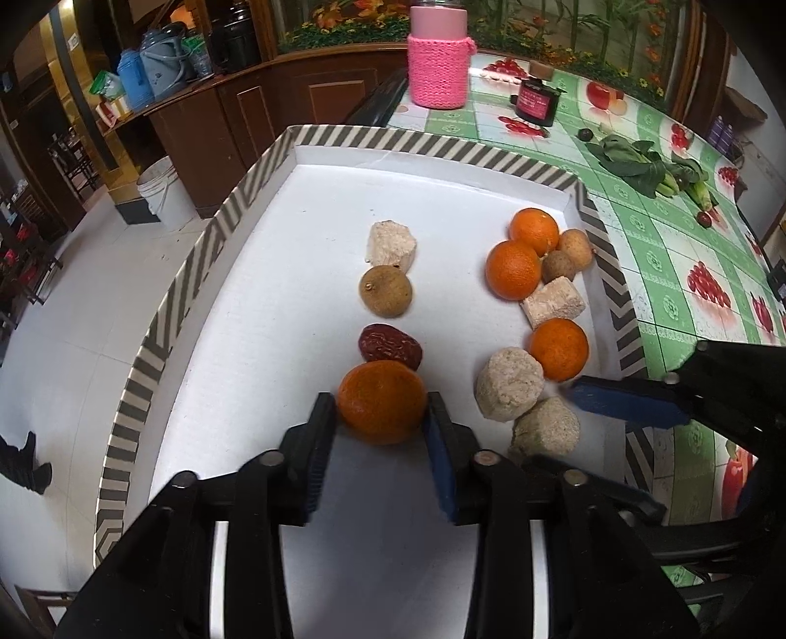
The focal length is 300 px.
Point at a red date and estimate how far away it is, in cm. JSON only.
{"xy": [389, 345], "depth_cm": 12.4}
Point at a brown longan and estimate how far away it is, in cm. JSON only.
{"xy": [386, 290], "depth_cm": 13.2}
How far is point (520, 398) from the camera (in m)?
0.109
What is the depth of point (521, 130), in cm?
28.3
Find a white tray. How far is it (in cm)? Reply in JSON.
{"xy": [305, 207], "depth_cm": 18.8}
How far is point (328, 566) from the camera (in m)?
0.093
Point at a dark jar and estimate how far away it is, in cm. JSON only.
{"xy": [536, 101], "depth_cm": 27.1}
